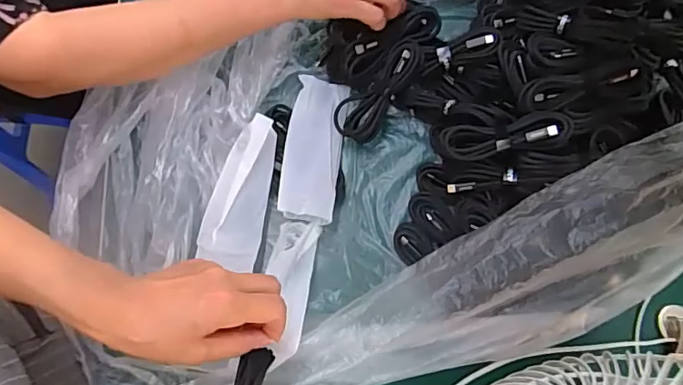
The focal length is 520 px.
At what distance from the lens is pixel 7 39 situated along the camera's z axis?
397 millimetres

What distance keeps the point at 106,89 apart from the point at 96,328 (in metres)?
0.259

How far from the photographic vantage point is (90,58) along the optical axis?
1.394 ft

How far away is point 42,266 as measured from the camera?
12.17 inches

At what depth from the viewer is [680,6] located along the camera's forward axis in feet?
1.503

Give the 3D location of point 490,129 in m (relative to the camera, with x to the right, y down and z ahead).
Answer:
(0.128, -0.054, 0.445)

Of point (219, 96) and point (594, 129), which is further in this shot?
point (219, 96)

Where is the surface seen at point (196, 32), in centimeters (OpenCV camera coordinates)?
(-12.6, -13.8, 45.0)

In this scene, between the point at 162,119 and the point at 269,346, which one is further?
the point at 162,119

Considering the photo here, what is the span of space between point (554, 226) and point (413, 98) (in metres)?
0.178

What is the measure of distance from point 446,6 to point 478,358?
1.157ft

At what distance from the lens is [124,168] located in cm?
49.6

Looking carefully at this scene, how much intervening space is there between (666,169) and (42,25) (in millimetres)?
494

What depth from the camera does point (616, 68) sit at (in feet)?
1.430

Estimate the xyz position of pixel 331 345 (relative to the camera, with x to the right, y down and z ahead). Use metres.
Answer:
(-0.008, 0.123, 0.420)

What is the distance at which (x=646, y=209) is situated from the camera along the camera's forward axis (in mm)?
393

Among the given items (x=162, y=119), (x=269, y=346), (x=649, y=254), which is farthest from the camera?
(x=162, y=119)

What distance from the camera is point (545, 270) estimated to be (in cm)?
40.3

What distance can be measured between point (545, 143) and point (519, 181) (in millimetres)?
38

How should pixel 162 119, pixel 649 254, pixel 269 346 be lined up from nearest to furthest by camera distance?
pixel 269 346
pixel 649 254
pixel 162 119

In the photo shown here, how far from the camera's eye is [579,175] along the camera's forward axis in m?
0.418

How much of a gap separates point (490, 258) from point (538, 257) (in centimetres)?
3.6
